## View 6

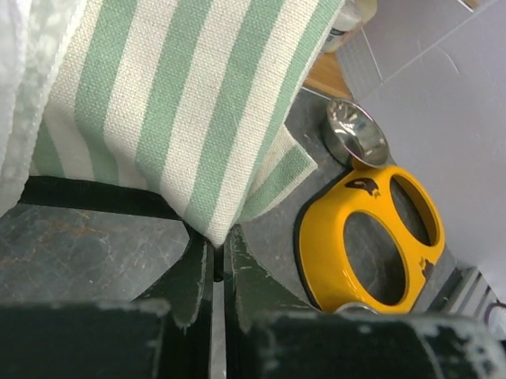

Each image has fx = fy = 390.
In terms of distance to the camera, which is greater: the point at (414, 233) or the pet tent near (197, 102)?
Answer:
the point at (414, 233)
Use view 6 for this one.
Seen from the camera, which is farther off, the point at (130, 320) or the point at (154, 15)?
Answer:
the point at (154, 15)
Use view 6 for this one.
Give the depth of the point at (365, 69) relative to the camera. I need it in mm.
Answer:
739 millimeters
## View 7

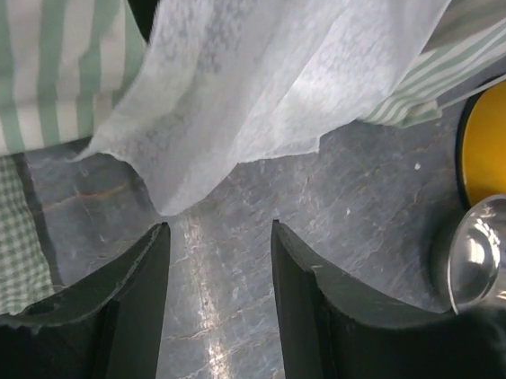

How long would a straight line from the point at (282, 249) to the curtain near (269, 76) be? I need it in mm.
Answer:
96 millimeters
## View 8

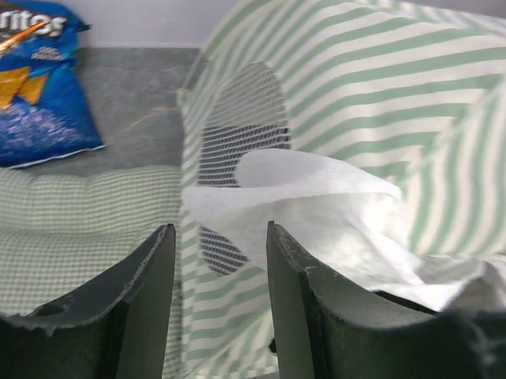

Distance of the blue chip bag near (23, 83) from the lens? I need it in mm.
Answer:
488 millimeters
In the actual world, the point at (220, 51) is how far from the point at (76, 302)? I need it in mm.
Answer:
364 millimeters
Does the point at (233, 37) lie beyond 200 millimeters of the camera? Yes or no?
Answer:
yes
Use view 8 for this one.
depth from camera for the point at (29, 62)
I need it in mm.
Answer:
491 millimeters
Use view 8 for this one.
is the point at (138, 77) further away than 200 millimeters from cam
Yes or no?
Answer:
yes
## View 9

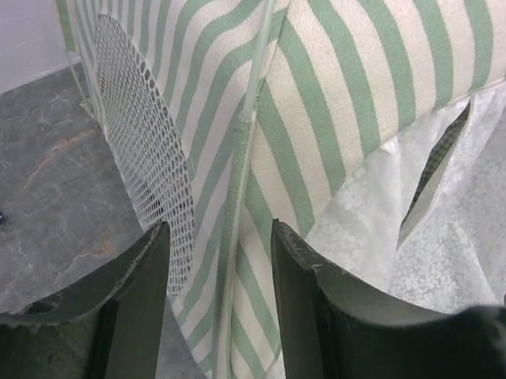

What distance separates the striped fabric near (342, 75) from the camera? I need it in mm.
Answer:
139 millimeters
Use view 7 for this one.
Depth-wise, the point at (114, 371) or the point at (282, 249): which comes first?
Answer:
the point at (114, 371)
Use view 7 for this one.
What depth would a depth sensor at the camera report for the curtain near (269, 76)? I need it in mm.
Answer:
183 millimeters
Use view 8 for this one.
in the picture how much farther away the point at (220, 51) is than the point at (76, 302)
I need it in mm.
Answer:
324 millimeters
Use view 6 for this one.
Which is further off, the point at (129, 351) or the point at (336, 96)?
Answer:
the point at (336, 96)
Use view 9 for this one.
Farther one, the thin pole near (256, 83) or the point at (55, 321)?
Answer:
the thin pole near (256, 83)
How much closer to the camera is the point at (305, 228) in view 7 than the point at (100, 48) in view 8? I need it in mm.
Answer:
263 millimeters
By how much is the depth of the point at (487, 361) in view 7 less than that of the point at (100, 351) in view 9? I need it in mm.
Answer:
28 millimeters
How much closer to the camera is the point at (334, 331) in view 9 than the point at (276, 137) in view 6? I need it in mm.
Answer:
60 millimeters
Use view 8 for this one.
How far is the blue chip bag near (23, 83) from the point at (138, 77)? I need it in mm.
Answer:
165 millimeters
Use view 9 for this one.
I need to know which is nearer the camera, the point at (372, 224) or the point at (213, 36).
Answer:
the point at (213, 36)
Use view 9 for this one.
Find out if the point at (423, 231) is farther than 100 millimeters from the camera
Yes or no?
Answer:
yes
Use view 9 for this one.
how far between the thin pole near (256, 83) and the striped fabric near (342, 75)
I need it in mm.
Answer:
32 millimeters
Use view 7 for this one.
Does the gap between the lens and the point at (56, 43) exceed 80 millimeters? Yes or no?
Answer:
yes
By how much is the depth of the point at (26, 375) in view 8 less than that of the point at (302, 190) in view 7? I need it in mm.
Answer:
294 millimeters
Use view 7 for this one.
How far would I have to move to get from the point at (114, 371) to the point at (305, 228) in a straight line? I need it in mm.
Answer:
275 millimeters
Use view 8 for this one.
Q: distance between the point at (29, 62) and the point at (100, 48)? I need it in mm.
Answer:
133 millimeters
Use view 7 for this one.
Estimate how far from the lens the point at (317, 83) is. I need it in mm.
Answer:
230 millimeters
